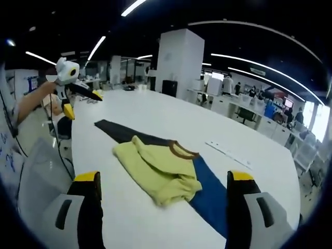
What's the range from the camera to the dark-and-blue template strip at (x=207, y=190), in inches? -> Approximately 11.0 in.
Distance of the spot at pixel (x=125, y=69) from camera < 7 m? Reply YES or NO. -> YES.
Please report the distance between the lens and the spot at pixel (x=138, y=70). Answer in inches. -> Approximately 220.6 in.
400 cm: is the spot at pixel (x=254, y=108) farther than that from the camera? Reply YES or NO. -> NO.
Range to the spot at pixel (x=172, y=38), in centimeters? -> Approximately 246.3 cm.
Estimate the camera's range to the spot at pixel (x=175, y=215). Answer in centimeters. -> Approximately 20.9 cm.
